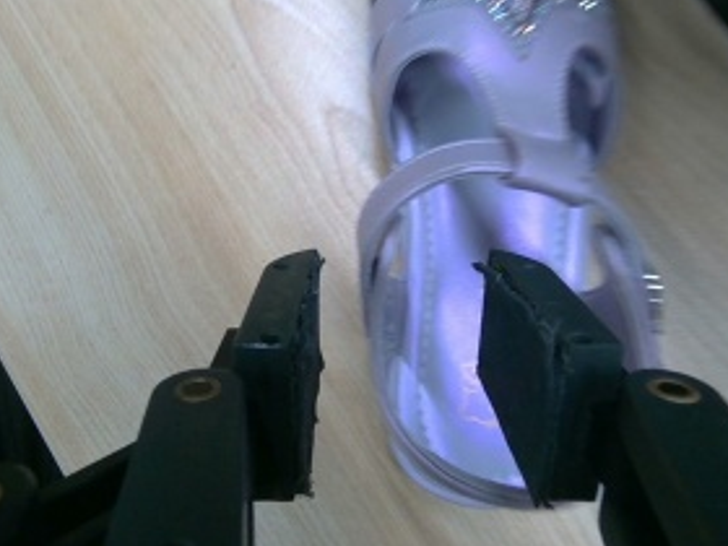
The camera sees the point at [198, 87] at a depth of 7.2 inches.
The distance from the camera to the point at [3, 271] is 7.0 inches.
The distance separating the point at [224, 302] and the point at [531, 406] is roughly 4.5 inches.
The segment joining the point at [198, 87] and the point at [185, 417] has a length of 5.7 inches.
Depth-wise, of the point at [224, 302] and the point at [185, 417], the nearer is the point at [185, 417].
